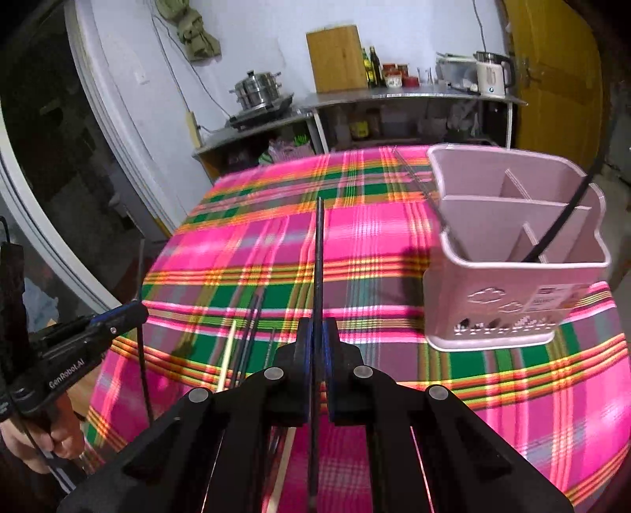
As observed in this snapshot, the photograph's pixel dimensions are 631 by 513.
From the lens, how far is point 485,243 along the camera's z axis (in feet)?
0.480

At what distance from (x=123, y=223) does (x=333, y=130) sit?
8.984 feet

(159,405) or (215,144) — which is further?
(215,144)

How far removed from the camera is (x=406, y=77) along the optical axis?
1.008m

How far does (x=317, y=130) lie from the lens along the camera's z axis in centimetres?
107.3

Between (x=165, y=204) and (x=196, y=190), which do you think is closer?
(x=165, y=204)

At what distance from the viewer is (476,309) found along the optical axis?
0.459 feet

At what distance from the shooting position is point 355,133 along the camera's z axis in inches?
52.06

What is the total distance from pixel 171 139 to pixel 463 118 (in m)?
1.696

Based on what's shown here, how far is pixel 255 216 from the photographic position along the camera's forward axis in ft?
1.360

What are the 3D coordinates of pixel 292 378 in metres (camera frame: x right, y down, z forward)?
(-0.007, 0.039, 0.077)

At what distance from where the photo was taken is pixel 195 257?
1.259ft

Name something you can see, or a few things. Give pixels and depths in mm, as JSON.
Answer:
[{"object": "pink holder", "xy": [509, 276], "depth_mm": 108}, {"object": "plaid cloth", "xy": [355, 245], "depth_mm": 299}]

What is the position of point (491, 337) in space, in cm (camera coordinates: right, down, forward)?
(15.5, 6.4, 16.4)

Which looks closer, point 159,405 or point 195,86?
point 159,405

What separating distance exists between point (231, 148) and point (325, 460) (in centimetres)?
155.5

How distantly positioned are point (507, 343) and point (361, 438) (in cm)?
15.3

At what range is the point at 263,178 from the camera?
529 mm
